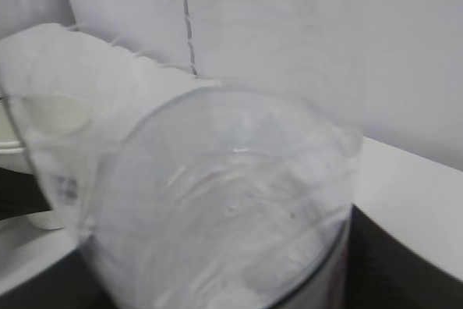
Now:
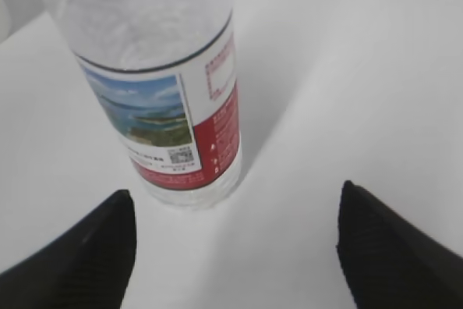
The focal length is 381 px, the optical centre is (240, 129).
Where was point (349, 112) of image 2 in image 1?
out of view
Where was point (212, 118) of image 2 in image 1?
out of view
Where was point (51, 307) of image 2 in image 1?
on the gripper
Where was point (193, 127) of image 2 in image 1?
out of view
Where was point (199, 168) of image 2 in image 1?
out of view
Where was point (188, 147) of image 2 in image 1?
out of view
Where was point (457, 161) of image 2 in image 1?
out of view
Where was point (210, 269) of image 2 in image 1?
out of view
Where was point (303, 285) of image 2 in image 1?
out of view
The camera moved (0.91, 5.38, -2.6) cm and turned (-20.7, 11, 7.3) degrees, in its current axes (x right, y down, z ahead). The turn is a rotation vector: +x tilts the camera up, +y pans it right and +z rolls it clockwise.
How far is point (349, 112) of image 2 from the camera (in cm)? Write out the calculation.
Match in image 1: out of view, so can't triangulate
Estimated depth: about 27.2 cm
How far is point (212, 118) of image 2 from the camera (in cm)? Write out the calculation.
Match in image 1: out of view, so can't triangulate
Estimated depth: about 16.6 cm
